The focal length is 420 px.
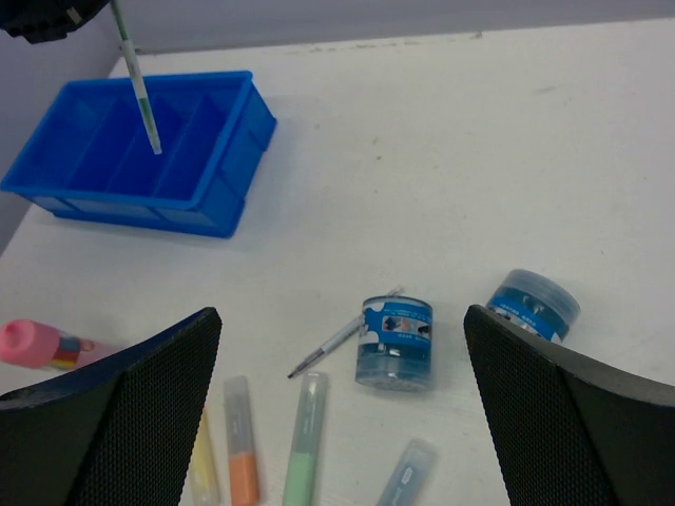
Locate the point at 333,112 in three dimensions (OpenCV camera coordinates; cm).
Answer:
(-1.6, -19.6, 55.1)

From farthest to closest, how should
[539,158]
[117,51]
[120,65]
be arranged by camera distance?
[117,51] → [120,65] → [539,158]

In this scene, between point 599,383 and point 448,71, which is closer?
point 599,383

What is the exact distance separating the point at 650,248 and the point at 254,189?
433 millimetres

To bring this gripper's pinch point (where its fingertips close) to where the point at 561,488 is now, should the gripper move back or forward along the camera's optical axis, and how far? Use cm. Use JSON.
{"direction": "back", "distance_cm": 6.5}

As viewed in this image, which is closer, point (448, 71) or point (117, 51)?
point (448, 71)

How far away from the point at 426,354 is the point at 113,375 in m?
0.287

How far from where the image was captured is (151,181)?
0.586m

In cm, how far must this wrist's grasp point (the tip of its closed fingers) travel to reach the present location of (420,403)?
25.7

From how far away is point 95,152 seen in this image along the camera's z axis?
588 mm

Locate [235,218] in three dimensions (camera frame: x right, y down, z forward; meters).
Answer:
(-0.136, -0.050, 0.512)

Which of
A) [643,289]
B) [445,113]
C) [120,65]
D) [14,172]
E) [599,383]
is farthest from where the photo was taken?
[120,65]

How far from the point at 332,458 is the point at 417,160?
327 millimetres

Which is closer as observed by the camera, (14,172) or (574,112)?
(574,112)

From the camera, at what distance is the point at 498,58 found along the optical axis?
20.04 inches

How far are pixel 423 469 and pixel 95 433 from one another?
1.061 feet

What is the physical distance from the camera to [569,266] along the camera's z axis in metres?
0.383

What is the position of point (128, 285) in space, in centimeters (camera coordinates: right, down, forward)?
(-28.1, 3.3, 53.1)

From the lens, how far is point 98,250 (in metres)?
0.573

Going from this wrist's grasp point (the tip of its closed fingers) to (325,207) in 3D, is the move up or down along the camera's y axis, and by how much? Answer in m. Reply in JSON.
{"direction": "up", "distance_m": 0.079}

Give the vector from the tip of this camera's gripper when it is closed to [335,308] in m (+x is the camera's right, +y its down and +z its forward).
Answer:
(-0.009, 0.033, 0.284)

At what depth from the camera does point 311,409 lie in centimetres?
38.4

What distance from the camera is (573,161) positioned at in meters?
0.424

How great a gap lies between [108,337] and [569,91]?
24.16 inches

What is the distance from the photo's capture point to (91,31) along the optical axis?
2.521 feet

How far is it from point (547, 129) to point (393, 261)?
22.3cm

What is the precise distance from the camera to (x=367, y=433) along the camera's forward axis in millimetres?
373
